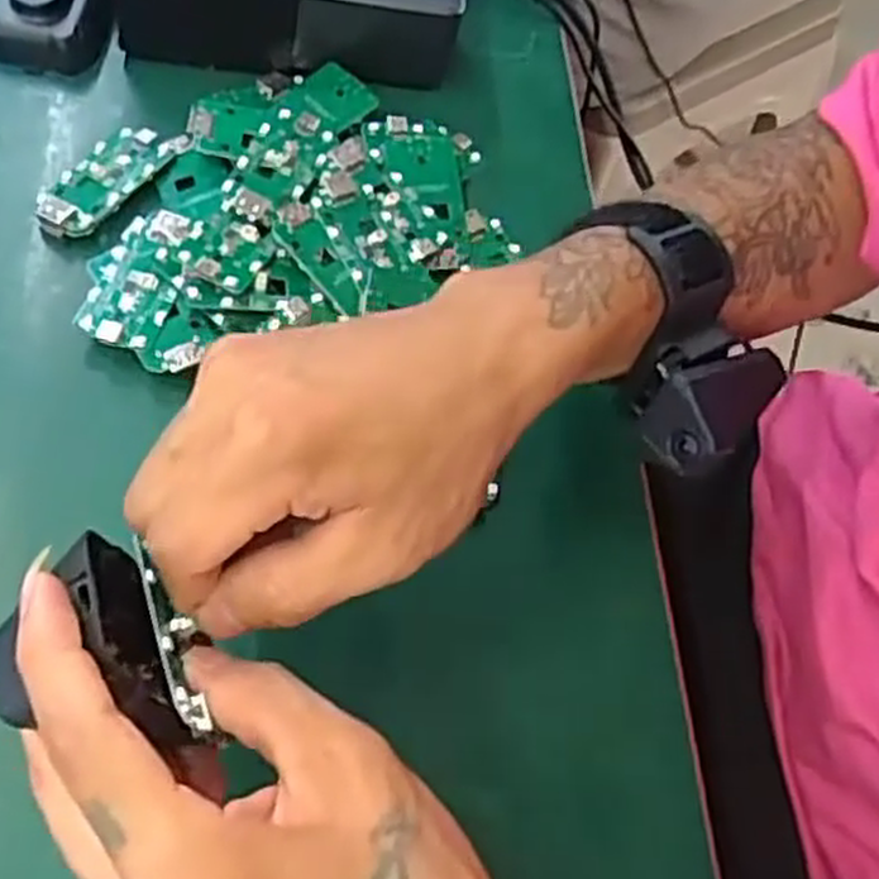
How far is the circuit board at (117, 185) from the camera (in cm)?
42.6
